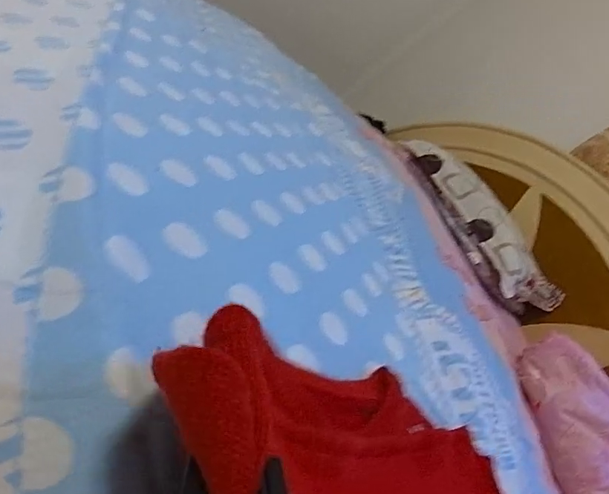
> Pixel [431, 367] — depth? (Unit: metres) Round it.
It's 0.46 metres away.
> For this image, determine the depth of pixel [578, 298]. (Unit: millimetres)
1191 millimetres, roughly.
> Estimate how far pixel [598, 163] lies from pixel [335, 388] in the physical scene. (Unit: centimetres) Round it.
Close to 148 centimetres.
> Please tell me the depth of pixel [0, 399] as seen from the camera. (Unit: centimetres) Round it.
Its depth is about 13 centimetres.
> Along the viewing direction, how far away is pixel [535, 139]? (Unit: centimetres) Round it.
It's roughly 148 centimetres from the lens.
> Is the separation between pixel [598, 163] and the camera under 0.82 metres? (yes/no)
No
